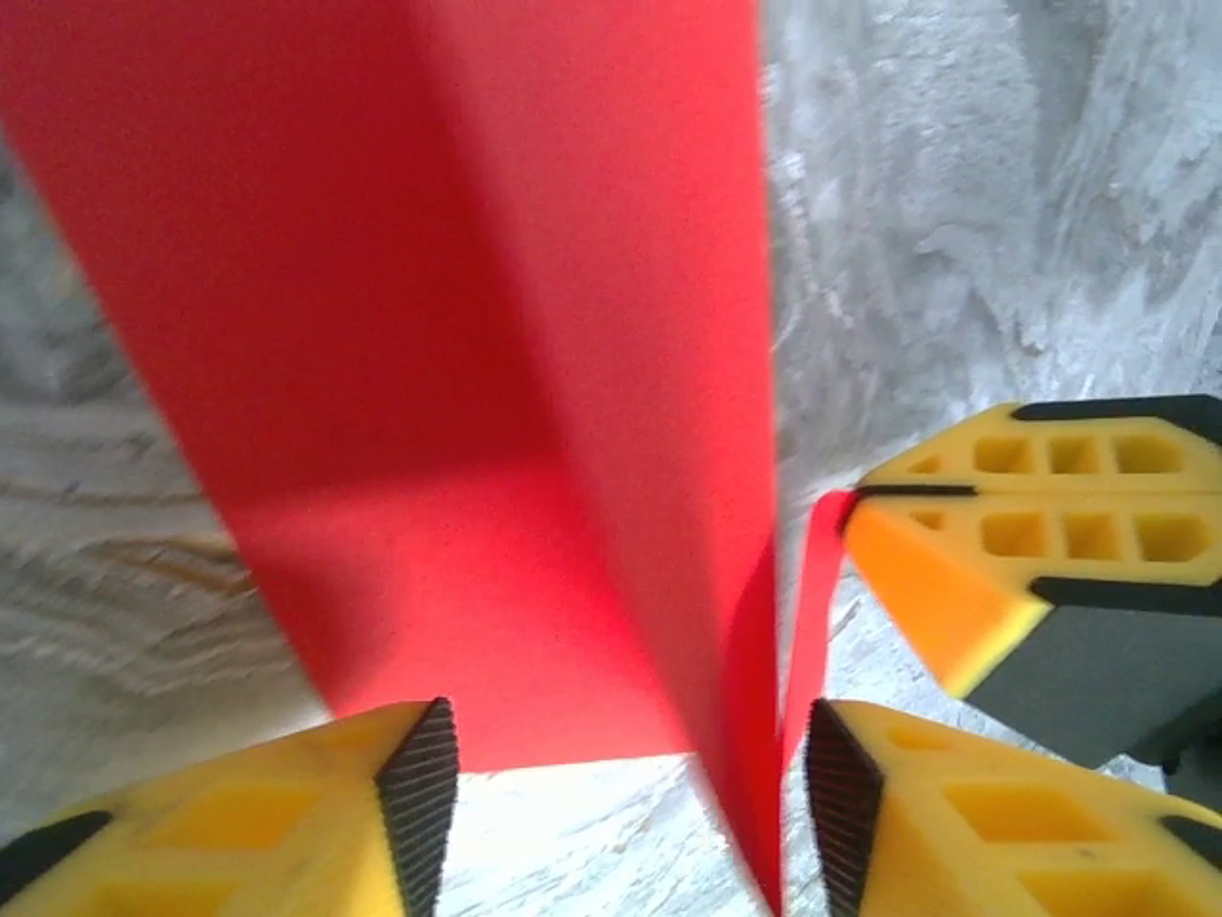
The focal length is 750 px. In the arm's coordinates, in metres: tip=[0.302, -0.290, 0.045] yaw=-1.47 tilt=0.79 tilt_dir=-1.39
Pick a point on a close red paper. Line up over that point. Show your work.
Close red paper: at (382, 287)
Spot straight below the gripper: (493, 642)
Offset right in the picture ≈ -0.011 m
Offset up in the picture ≈ 0.053 m
Picture right, in the arm's axes = (cos(yaw), sin(yaw)) = (cos(-1.47), sin(-1.47)) = (0.101, -0.995)
Picture up, in the arm's axes = (-sin(yaw), cos(yaw)) = (0.995, 0.101)
Move = offset right × picture right + offset up × picture up = -0.011 × (0.101, -0.995) + 0.053 × (0.995, 0.101) = (0.052, 0.016) m
Target = tip + move = (0.302, -0.290) + (0.052, 0.016) = (0.354, -0.274) m
Distance to move = √(0.052² + 0.016²) = 0.054 m
Lined up before moving (within 0.02 m)? 0.054 ≥ 0.02, so no
